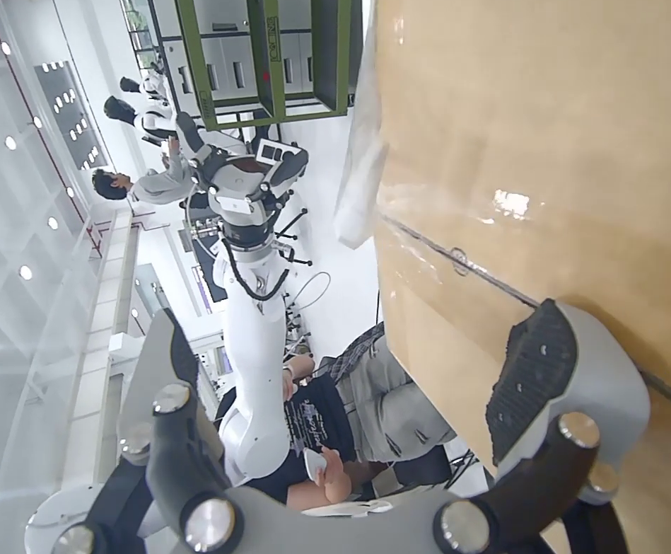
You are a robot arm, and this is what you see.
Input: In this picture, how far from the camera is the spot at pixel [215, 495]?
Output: 62 millimeters
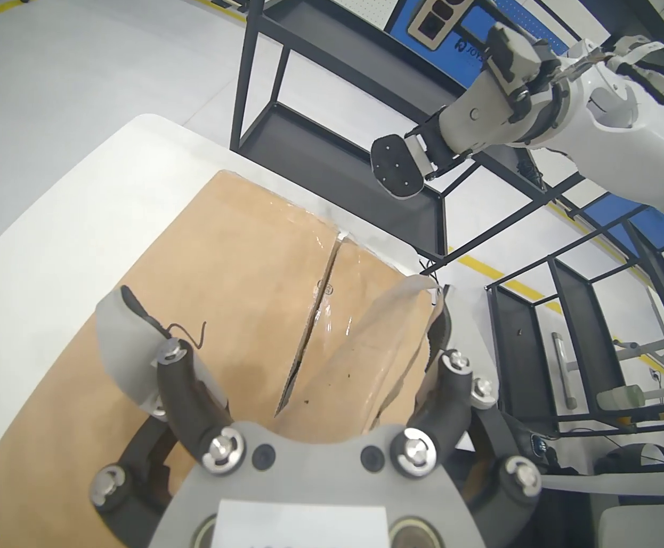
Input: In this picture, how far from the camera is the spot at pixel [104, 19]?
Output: 1373 millimeters
